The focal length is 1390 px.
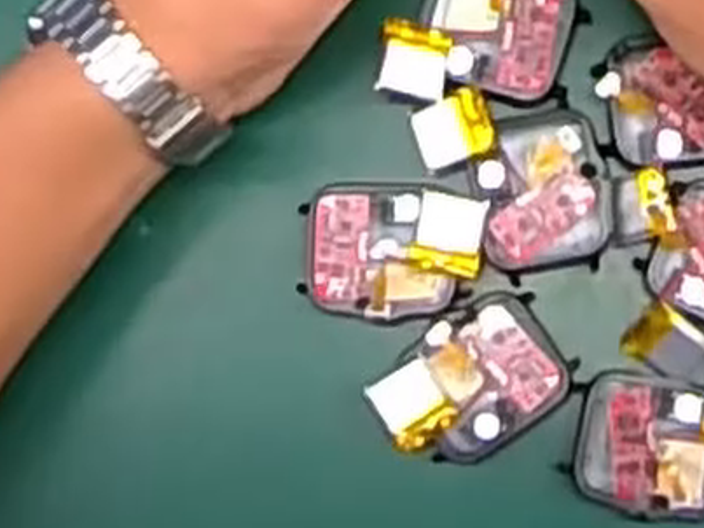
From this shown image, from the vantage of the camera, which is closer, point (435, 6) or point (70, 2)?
point (70, 2)

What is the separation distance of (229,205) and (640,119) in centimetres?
12.1

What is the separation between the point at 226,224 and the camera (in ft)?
1.35

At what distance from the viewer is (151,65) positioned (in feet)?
1.15

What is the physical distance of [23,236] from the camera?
361 millimetres

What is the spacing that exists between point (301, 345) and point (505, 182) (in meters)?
0.08

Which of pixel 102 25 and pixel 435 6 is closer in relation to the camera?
pixel 102 25

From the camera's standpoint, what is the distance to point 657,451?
0.39 m

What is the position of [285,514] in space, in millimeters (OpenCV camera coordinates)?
(-19, 74, 415)

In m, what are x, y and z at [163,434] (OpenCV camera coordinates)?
(-0.055, 0.050, 0.416)

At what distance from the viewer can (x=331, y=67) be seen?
401mm

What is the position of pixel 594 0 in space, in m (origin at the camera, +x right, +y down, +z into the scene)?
(0.070, -0.076, 0.397)

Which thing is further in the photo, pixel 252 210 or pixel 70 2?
pixel 252 210

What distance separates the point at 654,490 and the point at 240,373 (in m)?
0.12

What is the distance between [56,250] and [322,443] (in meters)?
0.10

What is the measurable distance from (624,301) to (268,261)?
0.10m

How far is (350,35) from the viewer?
15.68 inches

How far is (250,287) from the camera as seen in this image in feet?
1.35

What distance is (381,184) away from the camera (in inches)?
15.66

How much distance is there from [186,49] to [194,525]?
0.479 ft

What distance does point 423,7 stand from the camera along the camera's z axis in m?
0.40
